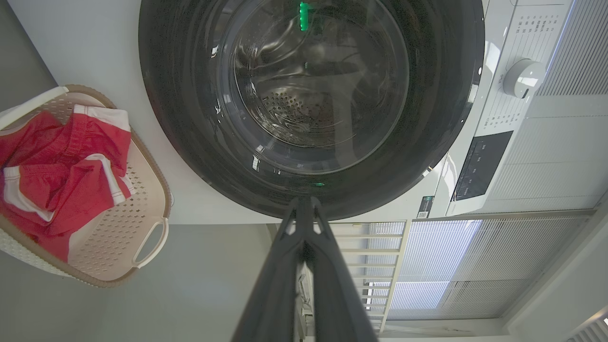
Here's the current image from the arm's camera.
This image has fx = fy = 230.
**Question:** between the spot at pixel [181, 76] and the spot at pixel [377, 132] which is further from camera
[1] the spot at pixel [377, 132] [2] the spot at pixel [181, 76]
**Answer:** 1

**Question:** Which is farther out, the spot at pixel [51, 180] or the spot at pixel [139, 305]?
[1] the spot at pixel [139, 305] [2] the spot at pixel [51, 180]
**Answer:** 1

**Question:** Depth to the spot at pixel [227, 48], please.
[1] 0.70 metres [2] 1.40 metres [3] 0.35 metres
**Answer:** 3

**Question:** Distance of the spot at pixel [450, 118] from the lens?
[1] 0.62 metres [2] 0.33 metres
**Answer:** 2

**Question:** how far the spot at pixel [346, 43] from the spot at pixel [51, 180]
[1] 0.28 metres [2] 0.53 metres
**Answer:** 2

